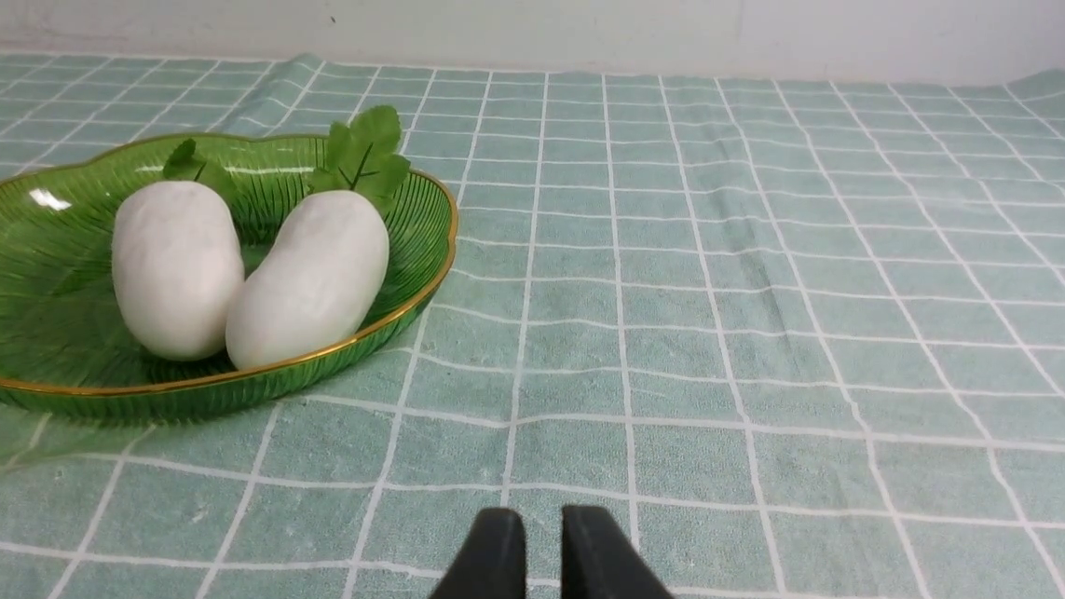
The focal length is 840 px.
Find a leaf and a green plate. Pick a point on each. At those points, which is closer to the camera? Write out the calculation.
Leaf: at (365, 169), depth ≈ 46.8 cm
Green plate: at (13, 322), depth ≈ 40.6 cm
Compare the depths: 40.6 < 46.8
Closer to the camera: green plate
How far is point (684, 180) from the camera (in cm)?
56.2
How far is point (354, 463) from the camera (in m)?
0.330
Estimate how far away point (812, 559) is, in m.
0.294
